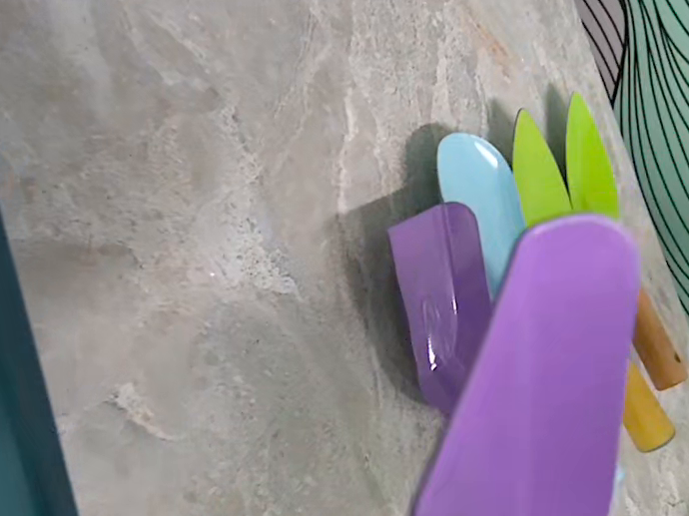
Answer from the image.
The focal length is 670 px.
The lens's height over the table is 209 mm.
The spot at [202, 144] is 0 mm above the table.
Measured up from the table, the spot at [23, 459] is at 66 mm.
